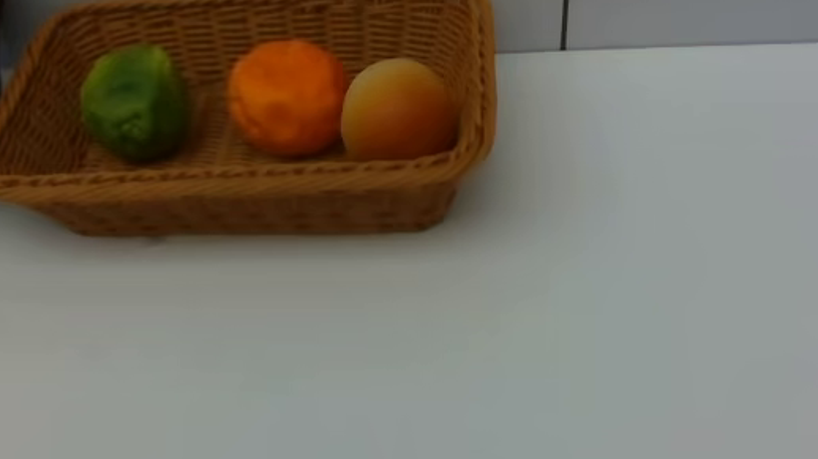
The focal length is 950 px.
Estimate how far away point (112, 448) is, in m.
0.475
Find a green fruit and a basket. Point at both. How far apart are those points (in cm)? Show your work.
Green fruit: at (135, 95), depth ≈ 56.7 cm
Basket: at (37, 158), depth ≈ 58.6 cm
Gap across the image ≈ 7.3 cm
Depth gap = 58.6 - 56.7 = 1.9 cm
Distance = √(gap across the image² + depth gap²) = √(7.3² + 1.9²) = 7.5 cm
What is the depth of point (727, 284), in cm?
50.7
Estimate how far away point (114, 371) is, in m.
0.510
